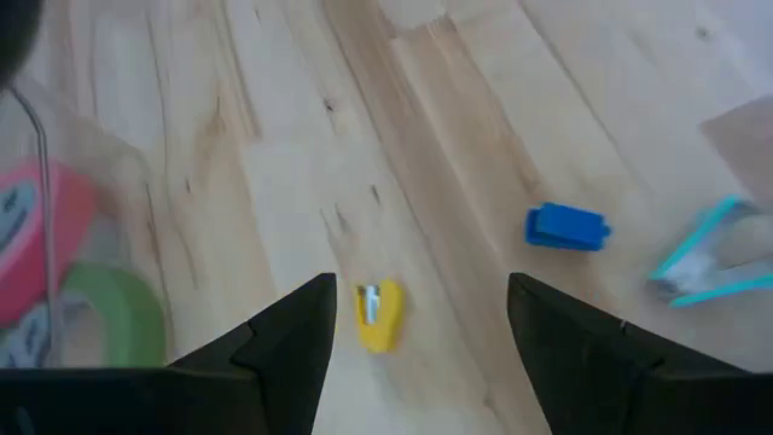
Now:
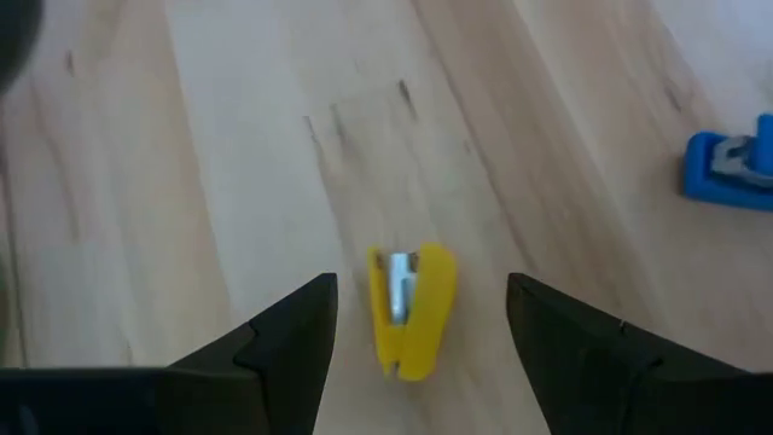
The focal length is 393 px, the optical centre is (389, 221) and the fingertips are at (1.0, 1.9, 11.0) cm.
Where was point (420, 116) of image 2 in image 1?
[383, 205]
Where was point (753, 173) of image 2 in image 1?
[545, 231]
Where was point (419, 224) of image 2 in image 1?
[385, 270]
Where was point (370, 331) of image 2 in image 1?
[354, 328]
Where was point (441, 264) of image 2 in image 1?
[391, 291]
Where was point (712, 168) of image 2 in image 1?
[535, 228]
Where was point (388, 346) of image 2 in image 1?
[363, 336]
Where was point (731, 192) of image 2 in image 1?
[546, 240]
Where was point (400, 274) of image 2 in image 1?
[371, 297]
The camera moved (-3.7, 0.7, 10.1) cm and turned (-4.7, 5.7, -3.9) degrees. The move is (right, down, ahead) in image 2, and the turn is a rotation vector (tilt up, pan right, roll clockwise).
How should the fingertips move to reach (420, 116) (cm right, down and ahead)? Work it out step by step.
In image 1: (383, 205)
Lens distortion: small
Without the rotation = (383, 205) rotated by (4.7, -5.7, 3.9) degrees = (346, 171)
Disparity in x = 346 - 420 = -74 px
Pixels from centre = 346 - 389 = -43 px
Depth = (focal length * move right - pixels from centre * move ahead) / disparity = (393 * (-3.7) - (-43) * 10.1) / (-74) = (-1454.1 - (-434.3)) / (-74) = -1019.8 / (-74) = 13.8 cm
Right of the camera = (x - centre x) * depth / focal length = (420 - 389) * 13.8 / 393 = 1.1 cm
Down from the camera = (y - centre y) * depth / focal length = (116 - 221) * 13.8 / 393 = -3.7 cm
Offset = (right, down, depth) - fingertips = (1.1, -3.7, 13.8) - (1.0, 1.9, 11.0) = (0.1, -5.6, 2.8) cm
Between the fingers? no
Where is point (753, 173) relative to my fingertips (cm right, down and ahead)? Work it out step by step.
In image 1: (545, 231)
Lens distortion: small
Without the rotation = (545, 231) rotated by (4.7, -5.7, 3.9) degrees = (501, 208)
Disparity in x = 501 - 753 = -252 px
Pixels from centre = 501 - 389 = 112 px
Depth = (focal length * move right - pixels from centre * move ahead) / disparity = (393 * (-3.7) - 112 * 10.1) / (-252) = (-1454.1 - 1131.2) / (-252) = -2585.3 / (-252) = 10.3 cm
Right of the camera: about 9.7 cm
Down from the camera: about -1.3 cm
Offset = (right, down, depth) - fingertips = (9.7, -1.3, 10.3) - (1.0, 1.9, 11.0) = (8.7, -3.2, -0.7) cm
Between the fingers? no
